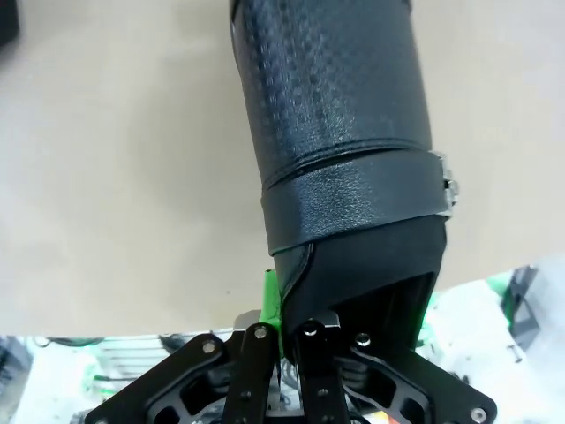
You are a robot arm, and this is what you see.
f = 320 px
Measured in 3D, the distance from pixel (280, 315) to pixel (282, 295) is 0.8 cm.
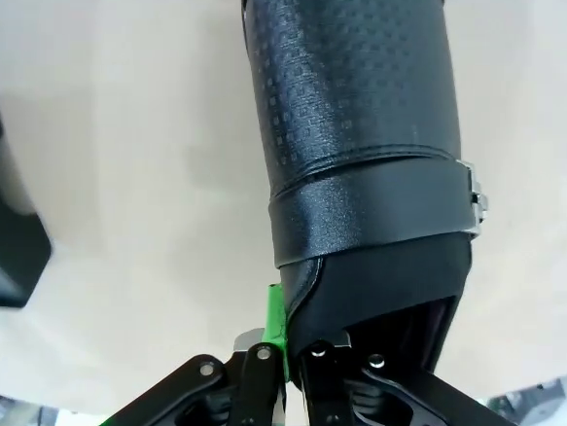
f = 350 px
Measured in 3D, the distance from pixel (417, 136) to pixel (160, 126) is 18.5 cm.
